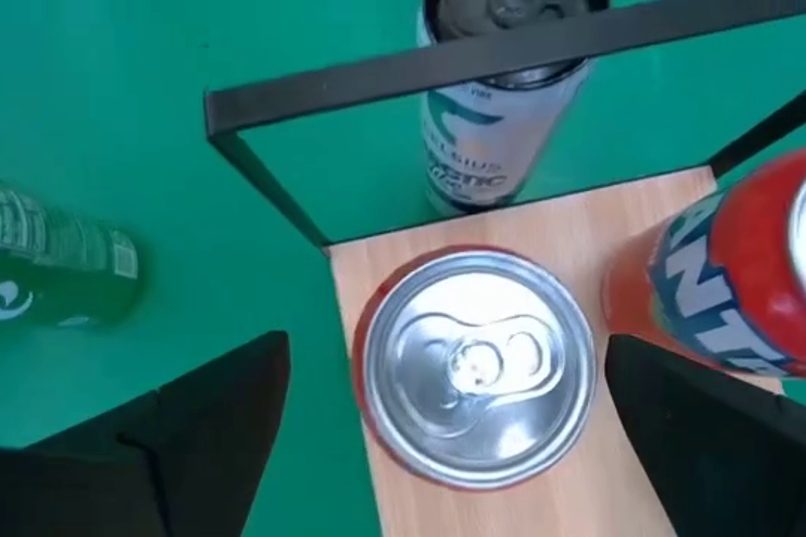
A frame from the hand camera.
### How far forward is the red-orange can at [773, 284], measured from the fingertips along where the gripper points, in cm?
The forward distance from the fingertips along the gripper's pointing direction to the red-orange can at [773, 284] is 1.4 cm.

### Which way is the upright silver-topped can at [473, 366] from the hand, and how far along each of the hand's axes, in cm?
The fingertips will meet the upright silver-topped can at [473, 366] after a gripper-frame move of 0.5 cm to the right, 0.4 cm down and 0.1 cm forward.

### Where is the red-orange can at [773, 284] left-right relative to the gripper fingers, and how far, in cm?
The left/right gap between the gripper fingers and the red-orange can at [773, 284] measures 8.0 cm to the right.

